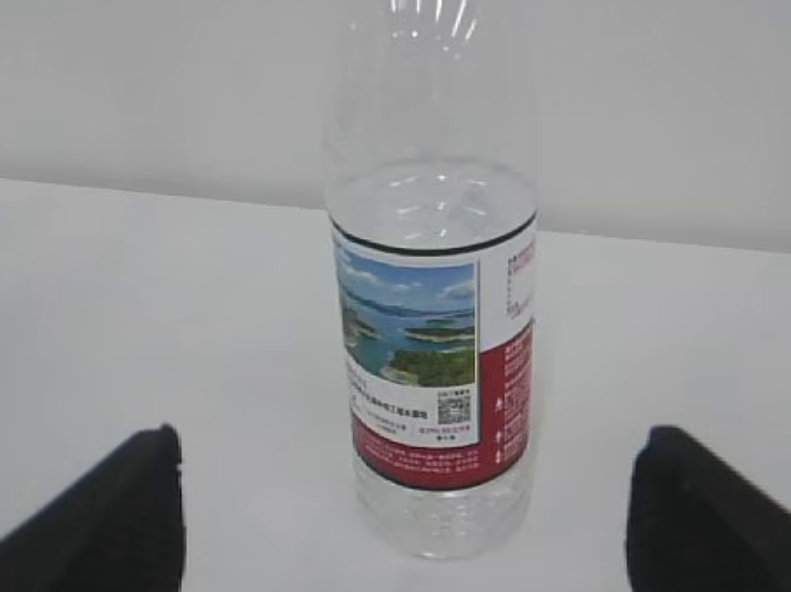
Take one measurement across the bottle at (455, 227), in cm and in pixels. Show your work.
True size ≈ 5.9 cm
Edge pixels: (332, 227), (536, 227)
Size in pixels = 536 - 332 = 204 px
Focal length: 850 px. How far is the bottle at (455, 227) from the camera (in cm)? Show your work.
Distance = focal length * true size / size in pixels = 850 * 5.9 / 204 = 24.6 cm
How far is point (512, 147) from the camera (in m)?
0.50
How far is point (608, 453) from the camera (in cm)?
34.5
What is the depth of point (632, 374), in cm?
38.7
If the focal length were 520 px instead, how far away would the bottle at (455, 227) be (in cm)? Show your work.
Distance = focal length * true size / size in pixels = 520 * 5.9 / 204 = 15.0 cm
